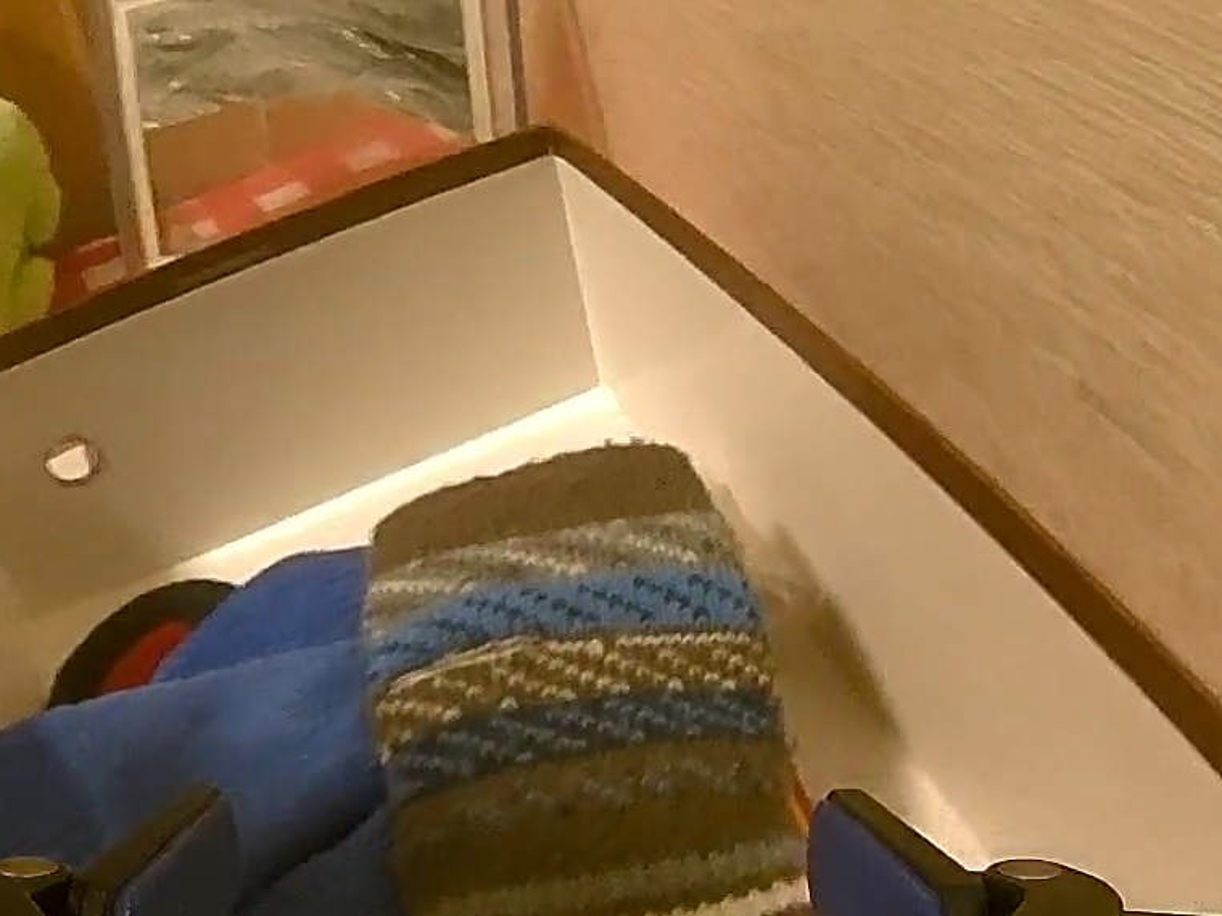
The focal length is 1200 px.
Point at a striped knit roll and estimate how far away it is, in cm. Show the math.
Pixel: (567, 639)
Endpoints: (389, 783), (777, 703)
Apparent size = √((777 − 389)² + (783 − 703)²) = 396 px
Physical size ≈ 8.7 cm
Depth = focal length × physical size ÷ apparent size = 1200 × 8.7 ÷ 396 = 26.4 cm
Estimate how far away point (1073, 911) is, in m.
0.084
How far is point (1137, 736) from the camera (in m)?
0.203
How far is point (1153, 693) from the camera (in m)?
0.195
